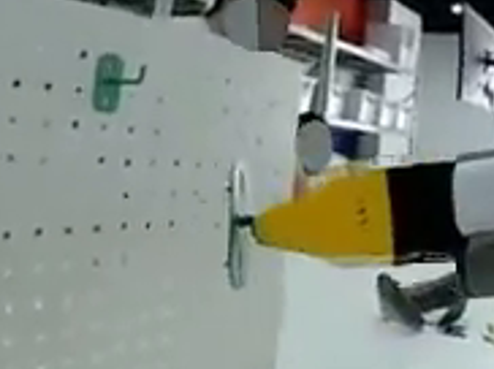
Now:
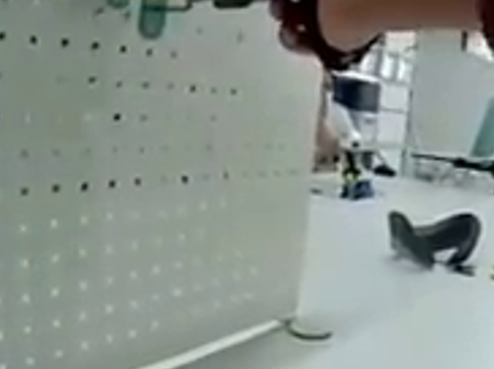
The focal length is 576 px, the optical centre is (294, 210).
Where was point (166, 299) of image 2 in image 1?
out of view
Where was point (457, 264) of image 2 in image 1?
[447, 325]
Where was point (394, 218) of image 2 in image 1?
[383, 280]
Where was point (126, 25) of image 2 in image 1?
[95, 102]
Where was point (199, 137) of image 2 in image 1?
[181, 212]
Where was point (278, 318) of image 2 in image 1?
out of view
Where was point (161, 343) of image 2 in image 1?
out of view
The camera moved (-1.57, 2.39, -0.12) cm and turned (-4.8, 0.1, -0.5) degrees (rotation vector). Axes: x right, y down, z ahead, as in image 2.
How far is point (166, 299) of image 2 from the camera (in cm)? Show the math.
In image 1: out of view, so can't triangulate
Depth ≈ 49.9 cm
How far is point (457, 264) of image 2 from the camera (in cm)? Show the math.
In image 1: (447, 325)
Lens distortion: too large to triangulate
Depth ≈ 98.9 cm
